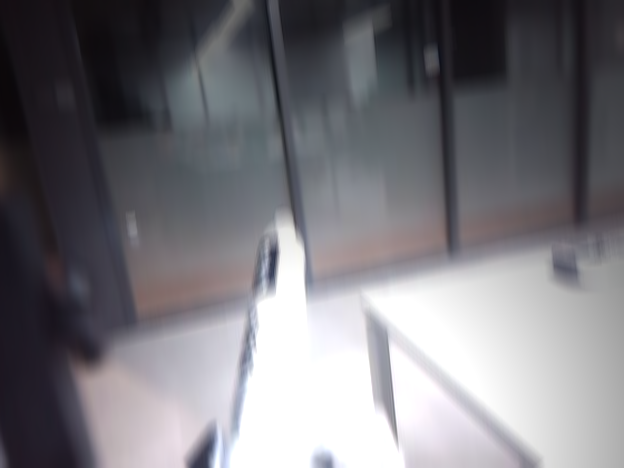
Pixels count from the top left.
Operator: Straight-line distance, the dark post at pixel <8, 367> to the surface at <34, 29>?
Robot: 2.57 meters
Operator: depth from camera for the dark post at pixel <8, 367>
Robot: 0.21 meters
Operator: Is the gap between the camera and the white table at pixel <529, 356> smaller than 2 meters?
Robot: yep
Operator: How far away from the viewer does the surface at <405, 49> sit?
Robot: 2.97 meters
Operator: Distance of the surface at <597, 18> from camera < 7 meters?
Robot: yep
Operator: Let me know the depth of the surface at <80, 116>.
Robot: 2.43 meters
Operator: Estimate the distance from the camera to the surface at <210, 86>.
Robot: 2.65 meters
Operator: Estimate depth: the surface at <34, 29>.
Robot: 2.31 meters
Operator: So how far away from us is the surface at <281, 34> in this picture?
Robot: 2.71 meters
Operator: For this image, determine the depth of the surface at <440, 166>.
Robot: 3.19 meters
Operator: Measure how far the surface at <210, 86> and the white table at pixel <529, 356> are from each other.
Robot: 2.27 meters
